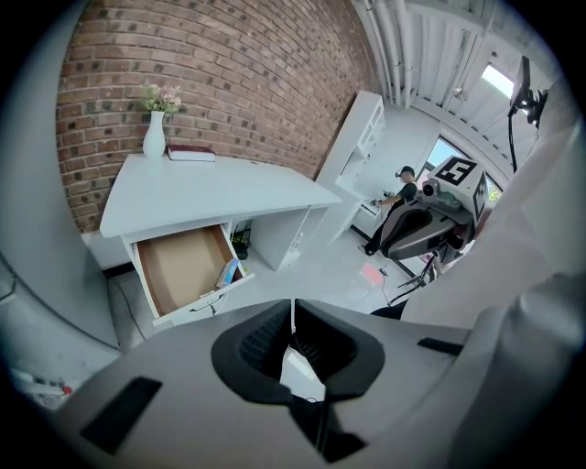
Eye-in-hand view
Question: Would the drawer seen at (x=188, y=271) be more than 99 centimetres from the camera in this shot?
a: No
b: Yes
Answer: a

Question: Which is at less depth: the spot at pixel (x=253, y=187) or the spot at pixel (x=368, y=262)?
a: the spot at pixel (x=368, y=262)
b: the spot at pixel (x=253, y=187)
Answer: b

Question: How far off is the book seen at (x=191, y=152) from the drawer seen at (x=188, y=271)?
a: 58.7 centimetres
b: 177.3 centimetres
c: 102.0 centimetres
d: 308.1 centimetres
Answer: a

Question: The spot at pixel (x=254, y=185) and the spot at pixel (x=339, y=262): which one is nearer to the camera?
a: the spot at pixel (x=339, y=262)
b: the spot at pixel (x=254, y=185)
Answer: b

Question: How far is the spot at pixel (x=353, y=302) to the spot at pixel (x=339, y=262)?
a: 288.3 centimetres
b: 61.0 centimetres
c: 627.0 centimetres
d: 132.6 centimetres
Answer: b

